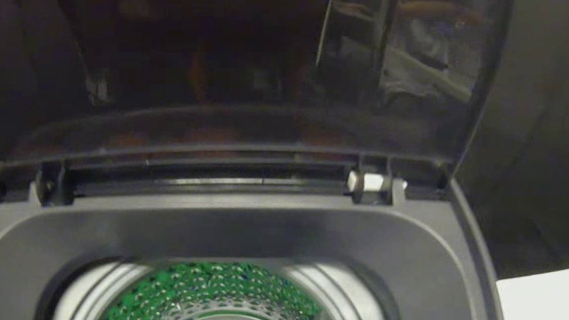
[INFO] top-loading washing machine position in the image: [6, 314]
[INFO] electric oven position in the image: Not visible.
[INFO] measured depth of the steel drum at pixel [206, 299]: 222 mm.
